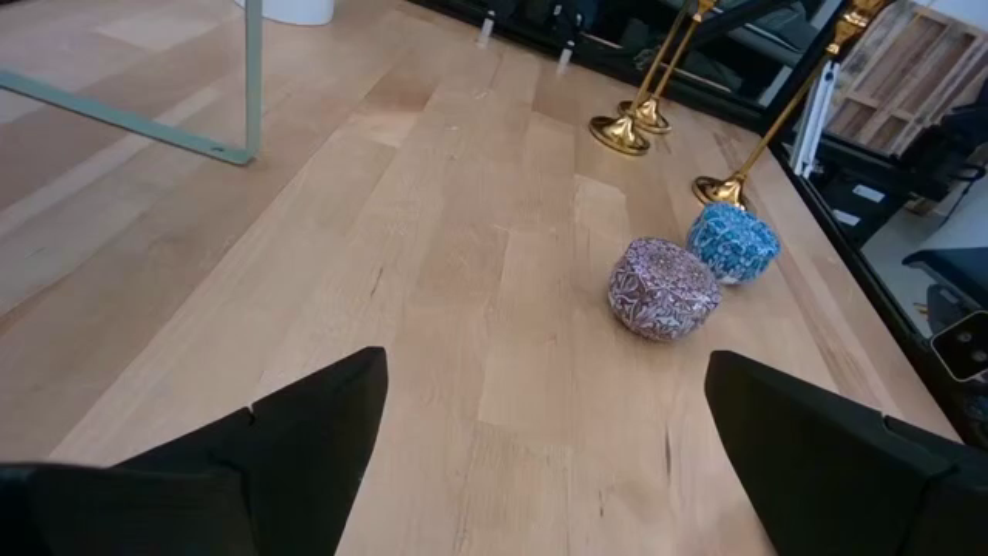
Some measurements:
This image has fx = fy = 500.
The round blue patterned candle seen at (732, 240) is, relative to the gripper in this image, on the right.
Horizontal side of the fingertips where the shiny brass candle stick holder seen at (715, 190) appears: right
